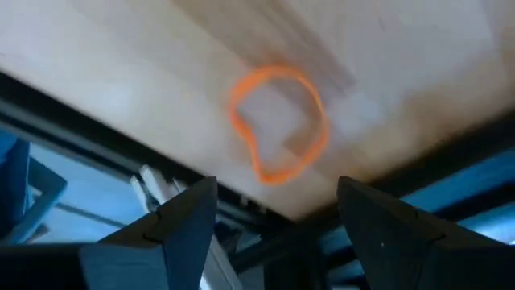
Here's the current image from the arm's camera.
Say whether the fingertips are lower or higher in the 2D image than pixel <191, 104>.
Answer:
lower
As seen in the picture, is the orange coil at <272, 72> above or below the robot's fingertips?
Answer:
above
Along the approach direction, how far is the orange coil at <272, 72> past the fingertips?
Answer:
1.5 cm
